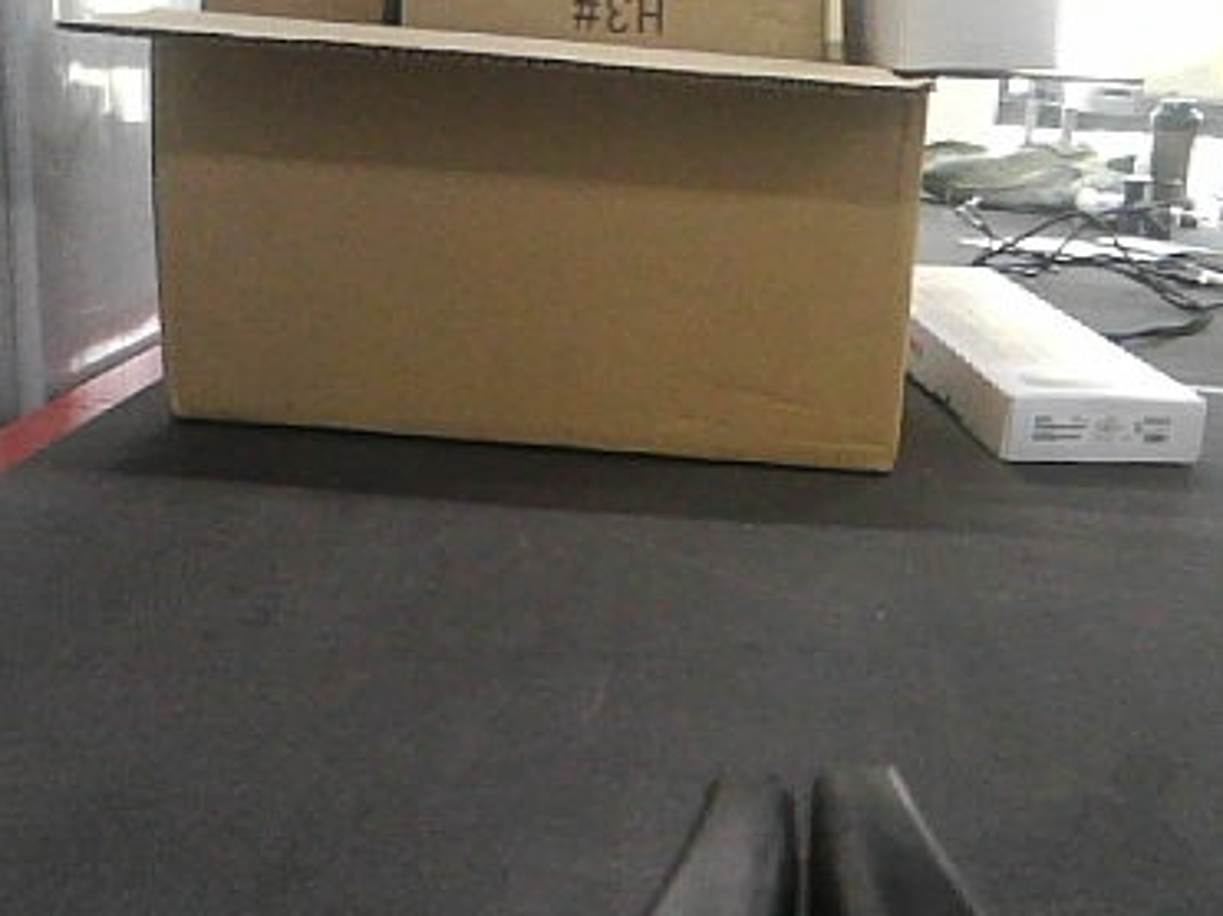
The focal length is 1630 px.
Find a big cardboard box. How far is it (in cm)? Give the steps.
Pixel: (529, 235)
Endpoints: (154, 212), (907, 273)
Span in the image = √((907 - 154)² + (273 - 212)²) = 755 px
Real span ≈ 44.3 cm
Distance from the camera = focal length · real span / span in the image = 1630 · 44.3 / 755 = 95.6 cm
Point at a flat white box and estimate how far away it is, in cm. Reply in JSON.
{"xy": [1056, 373], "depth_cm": 111.8}
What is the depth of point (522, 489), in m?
0.917
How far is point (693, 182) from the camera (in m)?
0.943
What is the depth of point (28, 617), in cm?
68.2
